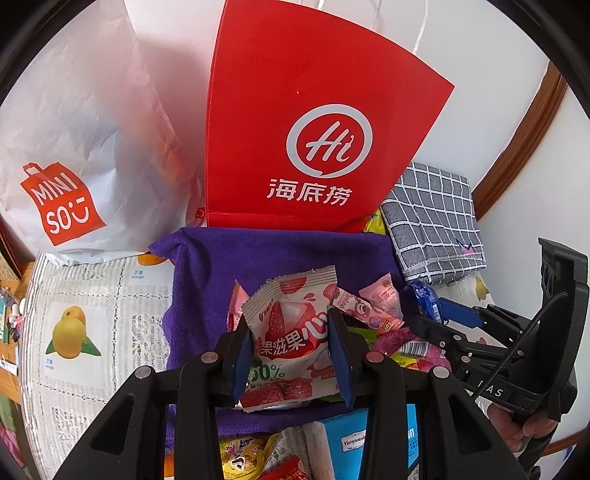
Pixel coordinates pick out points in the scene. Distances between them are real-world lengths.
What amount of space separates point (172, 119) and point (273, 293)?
26.9cm

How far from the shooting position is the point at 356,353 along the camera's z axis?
0.082 m

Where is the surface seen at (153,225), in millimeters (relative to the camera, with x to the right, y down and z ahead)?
(-146, -33, 207)

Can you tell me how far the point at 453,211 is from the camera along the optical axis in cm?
40.1

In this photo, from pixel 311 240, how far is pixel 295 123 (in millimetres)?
151

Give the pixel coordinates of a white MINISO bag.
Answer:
[81,154]

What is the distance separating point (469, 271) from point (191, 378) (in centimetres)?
47.4

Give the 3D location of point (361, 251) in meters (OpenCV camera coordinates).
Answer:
(0.100, -0.007, 0.313)

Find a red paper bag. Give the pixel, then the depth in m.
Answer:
[313, 121], 0.168 m

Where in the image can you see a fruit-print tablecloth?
(81, 333)

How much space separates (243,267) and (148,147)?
17.0cm

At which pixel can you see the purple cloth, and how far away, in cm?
(205,273), 23.8 cm

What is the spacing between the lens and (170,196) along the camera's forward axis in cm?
20.9

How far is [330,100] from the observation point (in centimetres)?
15.2

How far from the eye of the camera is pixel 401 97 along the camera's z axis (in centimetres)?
15.2

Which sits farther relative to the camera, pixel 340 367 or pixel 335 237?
pixel 335 237

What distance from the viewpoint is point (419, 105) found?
15.9 centimetres

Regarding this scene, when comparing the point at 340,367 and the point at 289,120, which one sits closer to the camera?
the point at 340,367

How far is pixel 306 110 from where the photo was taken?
6.24 inches

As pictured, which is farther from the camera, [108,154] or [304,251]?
[304,251]

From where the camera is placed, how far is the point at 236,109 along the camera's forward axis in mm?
147
